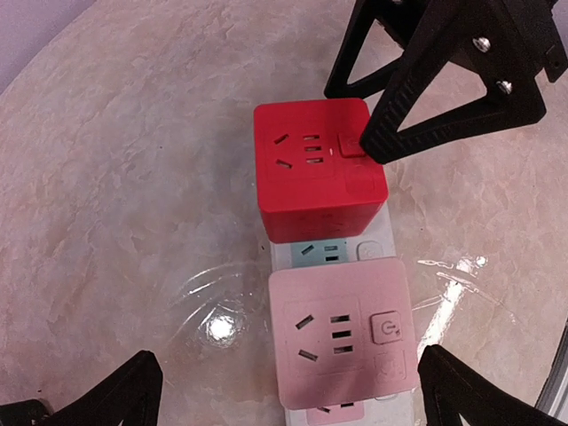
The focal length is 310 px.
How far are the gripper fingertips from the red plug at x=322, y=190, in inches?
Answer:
3.0 inches
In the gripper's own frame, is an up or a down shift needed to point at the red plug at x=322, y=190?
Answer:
Up
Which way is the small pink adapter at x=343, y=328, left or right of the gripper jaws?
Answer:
Right
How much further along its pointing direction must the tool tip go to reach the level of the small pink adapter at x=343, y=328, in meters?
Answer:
0.023 meters
